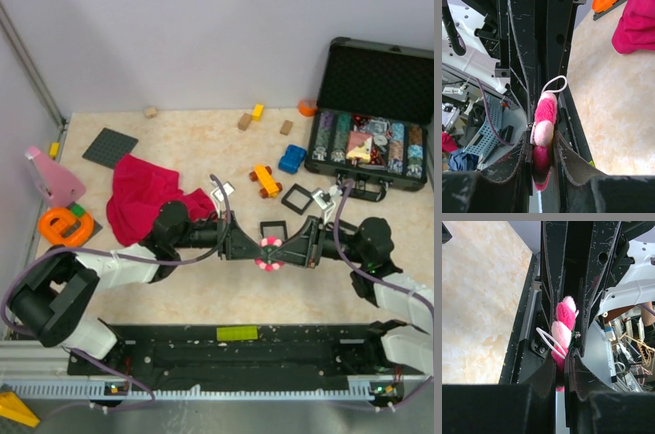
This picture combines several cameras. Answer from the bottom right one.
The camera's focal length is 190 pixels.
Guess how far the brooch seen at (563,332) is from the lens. It's 0.119 m away.
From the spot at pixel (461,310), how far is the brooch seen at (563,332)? Roughly 0.258 m in a straight line.
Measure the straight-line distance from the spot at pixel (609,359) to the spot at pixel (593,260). It comes to 0.802 m.
